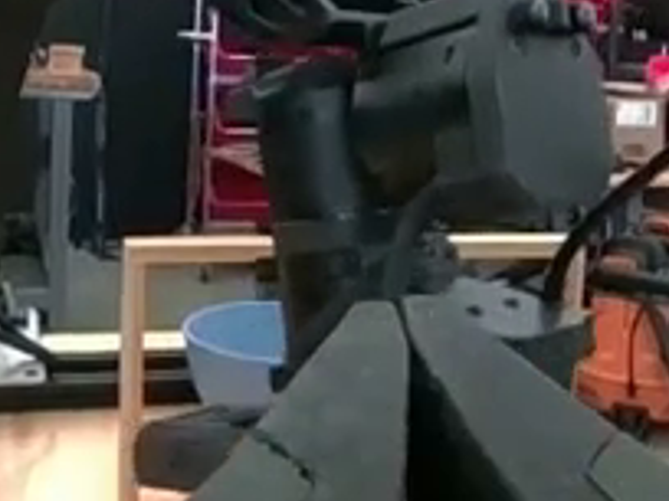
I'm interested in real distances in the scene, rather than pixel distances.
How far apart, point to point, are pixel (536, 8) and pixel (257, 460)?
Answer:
0.281 m
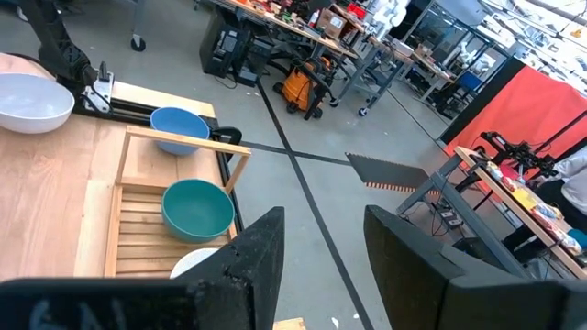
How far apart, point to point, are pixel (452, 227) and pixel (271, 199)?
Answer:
1.612 m
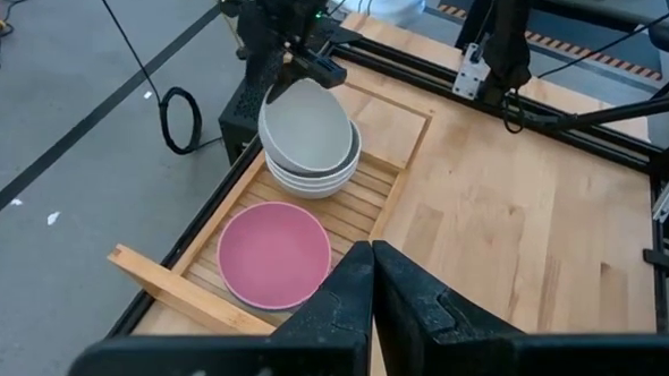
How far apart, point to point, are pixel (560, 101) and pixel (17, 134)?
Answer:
2.076 m
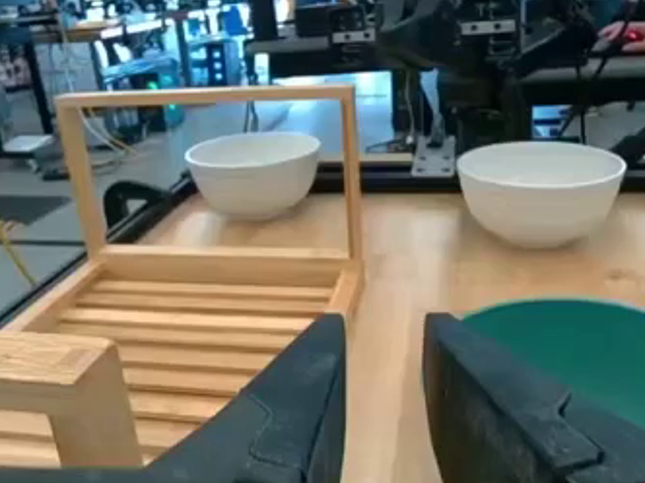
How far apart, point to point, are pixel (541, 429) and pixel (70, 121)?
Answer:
0.535 m
